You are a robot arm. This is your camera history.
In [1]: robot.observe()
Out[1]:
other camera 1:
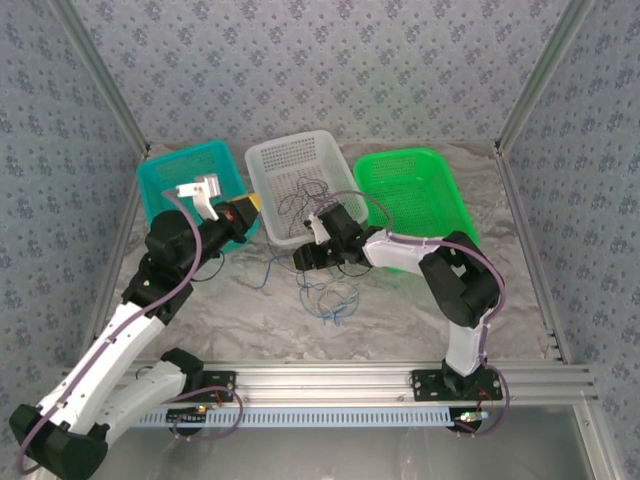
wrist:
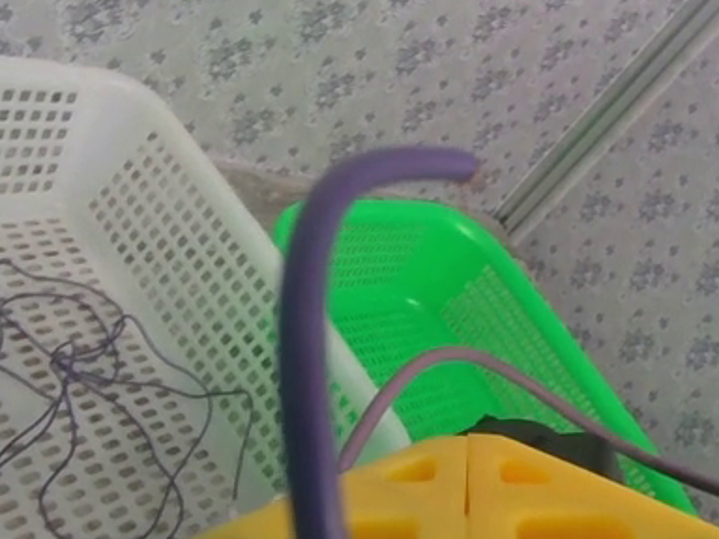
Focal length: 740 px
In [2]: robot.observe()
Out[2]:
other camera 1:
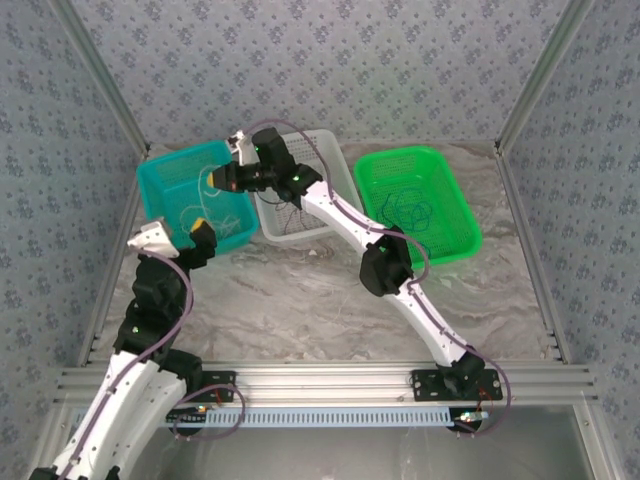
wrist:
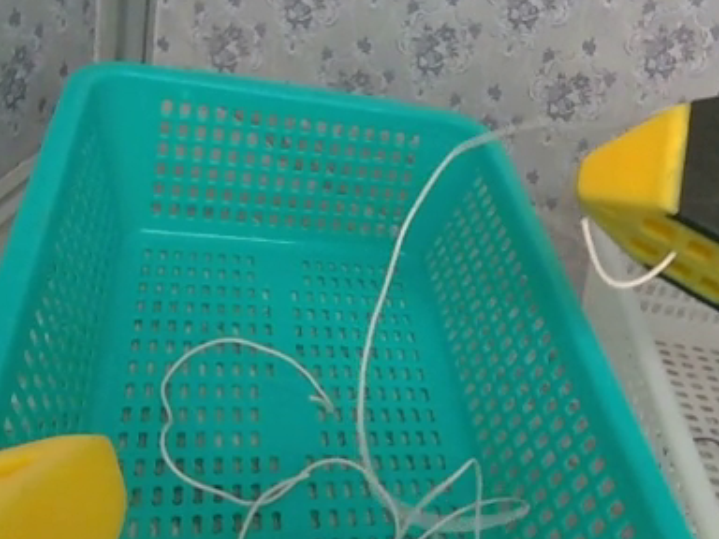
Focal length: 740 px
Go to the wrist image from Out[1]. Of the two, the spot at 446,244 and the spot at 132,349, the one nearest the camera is the spot at 132,349.
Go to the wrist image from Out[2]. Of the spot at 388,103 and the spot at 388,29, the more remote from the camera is the spot at 388,29.
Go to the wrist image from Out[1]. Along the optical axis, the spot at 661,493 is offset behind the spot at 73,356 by 100 mm.
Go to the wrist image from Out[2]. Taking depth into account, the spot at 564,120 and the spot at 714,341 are 214 mm apart.
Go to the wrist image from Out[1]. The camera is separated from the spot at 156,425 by 483 mm.
